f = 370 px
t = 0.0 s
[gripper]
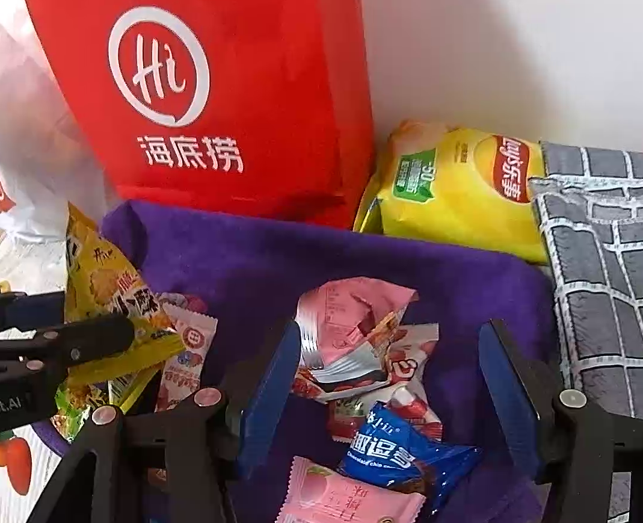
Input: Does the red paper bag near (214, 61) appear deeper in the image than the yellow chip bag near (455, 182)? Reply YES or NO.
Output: NO
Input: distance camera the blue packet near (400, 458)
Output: ~16.0 centimeters
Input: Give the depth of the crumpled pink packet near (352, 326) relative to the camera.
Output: ~15.8 centimeters
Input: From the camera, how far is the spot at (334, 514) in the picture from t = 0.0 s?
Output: ~14.8 centimeters
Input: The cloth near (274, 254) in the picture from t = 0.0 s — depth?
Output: ~26.8 centimeters
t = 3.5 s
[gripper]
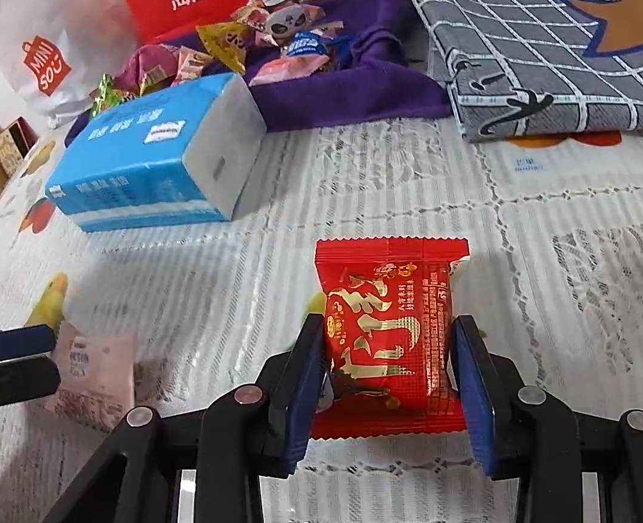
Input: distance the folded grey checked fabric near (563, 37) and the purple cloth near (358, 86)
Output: ~18.0 centimeters
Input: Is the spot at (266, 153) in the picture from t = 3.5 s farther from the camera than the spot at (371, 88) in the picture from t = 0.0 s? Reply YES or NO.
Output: NO
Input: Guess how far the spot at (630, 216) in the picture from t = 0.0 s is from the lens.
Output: ~19.2 centimeters
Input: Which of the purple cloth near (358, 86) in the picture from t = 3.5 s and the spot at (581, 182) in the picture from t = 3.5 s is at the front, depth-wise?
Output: The spot at (581, 182) in the picture from t = 3.5 s
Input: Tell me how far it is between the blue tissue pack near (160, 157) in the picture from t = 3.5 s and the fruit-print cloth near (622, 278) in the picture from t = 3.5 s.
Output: ~23.3 centimeters
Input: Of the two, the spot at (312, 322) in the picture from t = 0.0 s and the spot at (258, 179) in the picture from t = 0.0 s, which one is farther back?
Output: The spot at (258, 179) in the picture from t = 0.0 s
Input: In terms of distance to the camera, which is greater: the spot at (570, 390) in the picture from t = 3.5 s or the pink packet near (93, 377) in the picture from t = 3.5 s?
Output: The pink packet near (93, 377) in the picture from t = 3.5 s
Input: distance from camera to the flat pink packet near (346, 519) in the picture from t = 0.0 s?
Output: ~14.5 centimeters
